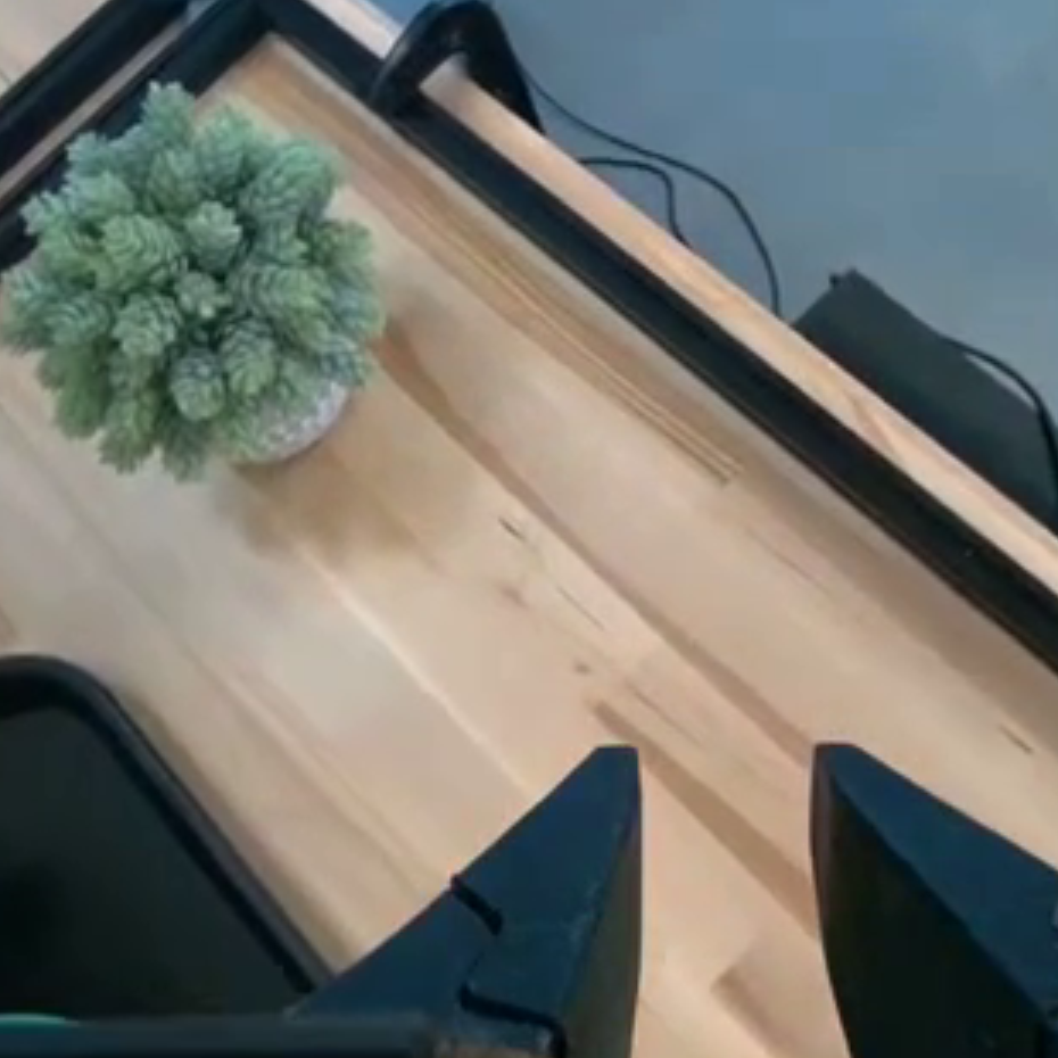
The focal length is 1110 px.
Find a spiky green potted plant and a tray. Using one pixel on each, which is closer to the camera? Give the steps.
Spiky green potted plant: pixel (189, 295), depth ≈ 41.6 cm
Tray: pixel (127, 923), depth ≈ 47.4 cm
Comparison: 41.6 < 47.4
Closer: spiky green potted plant
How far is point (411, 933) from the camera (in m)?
0.07
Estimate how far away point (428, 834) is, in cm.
46.7
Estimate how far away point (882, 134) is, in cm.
150.3
